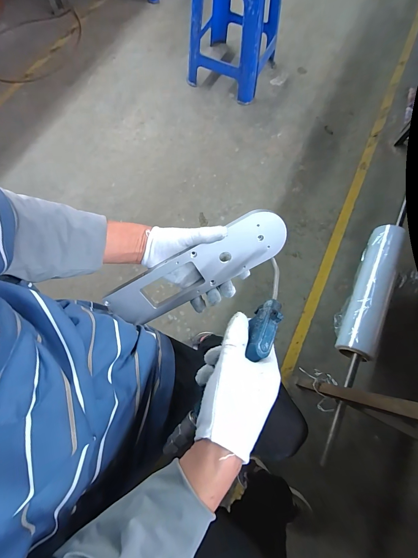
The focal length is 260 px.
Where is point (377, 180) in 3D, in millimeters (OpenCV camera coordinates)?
(665, -389, 1030)

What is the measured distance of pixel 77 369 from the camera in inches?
11.42

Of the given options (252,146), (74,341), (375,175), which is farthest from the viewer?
(252,146)

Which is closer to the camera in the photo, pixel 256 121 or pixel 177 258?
pixel 177 258

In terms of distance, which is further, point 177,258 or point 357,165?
point 357,165

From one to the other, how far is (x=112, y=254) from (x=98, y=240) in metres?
0.030

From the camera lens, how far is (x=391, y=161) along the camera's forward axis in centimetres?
102.9

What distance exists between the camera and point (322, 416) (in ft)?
2.666

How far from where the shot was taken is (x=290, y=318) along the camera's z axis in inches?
37.53

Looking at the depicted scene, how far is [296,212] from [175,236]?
805 mm

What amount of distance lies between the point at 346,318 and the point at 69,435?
2.482 feet

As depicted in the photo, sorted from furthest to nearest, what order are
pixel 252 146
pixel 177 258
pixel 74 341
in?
pixel 252 146 → pixel 177 258 → pixel 74 341

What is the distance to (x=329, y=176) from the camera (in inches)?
42.22

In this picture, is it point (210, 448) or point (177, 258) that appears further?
point (177, 258)

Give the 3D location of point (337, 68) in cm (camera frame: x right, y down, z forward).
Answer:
(57.3, -93.9, 116.7)

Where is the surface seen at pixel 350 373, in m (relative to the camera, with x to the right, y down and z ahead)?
(0.385, 0.256, 0.710)

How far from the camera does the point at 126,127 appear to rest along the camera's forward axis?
3.908ft

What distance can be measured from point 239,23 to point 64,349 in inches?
59.77

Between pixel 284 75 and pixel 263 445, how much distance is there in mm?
1452

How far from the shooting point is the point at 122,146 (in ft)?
3.812

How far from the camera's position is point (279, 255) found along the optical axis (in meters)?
1.030

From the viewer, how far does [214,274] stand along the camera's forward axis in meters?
0.417

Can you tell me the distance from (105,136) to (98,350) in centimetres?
115.0
